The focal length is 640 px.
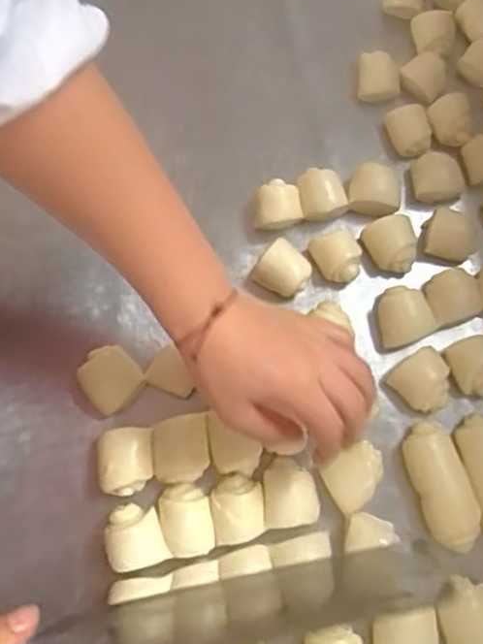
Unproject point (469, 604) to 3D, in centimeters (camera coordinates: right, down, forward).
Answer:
(14.7, 17.3, 44.6)

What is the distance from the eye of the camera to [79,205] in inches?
13.74

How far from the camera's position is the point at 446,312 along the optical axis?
488 mm

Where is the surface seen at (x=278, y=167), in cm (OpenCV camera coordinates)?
(3.1, -13.2, 52.6)

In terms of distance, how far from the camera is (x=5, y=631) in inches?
14.35

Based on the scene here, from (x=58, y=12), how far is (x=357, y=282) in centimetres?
31.4

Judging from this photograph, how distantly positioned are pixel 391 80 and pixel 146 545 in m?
0.40

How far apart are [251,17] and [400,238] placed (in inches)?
10.08

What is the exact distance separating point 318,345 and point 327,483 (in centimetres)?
11.6

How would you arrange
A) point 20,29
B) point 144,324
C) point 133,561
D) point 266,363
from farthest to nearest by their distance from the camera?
point 144,324 → point 133,561 → point 266,363 → point 20,29

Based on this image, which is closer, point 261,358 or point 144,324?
point 261,358

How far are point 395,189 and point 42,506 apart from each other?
1.130 feet

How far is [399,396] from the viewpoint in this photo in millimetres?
491

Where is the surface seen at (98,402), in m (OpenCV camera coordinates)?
(-0.101, 0.051, 0.492)

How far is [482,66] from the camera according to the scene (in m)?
0.51

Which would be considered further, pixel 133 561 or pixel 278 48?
pixel 278 48

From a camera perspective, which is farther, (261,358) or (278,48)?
(278,48)

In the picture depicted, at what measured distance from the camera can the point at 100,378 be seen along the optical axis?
0.49m

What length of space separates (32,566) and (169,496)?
107mm

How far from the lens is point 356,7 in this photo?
21.48 inches

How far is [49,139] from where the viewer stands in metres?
0.32

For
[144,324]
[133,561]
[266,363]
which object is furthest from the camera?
[144,324]

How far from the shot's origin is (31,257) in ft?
1.75
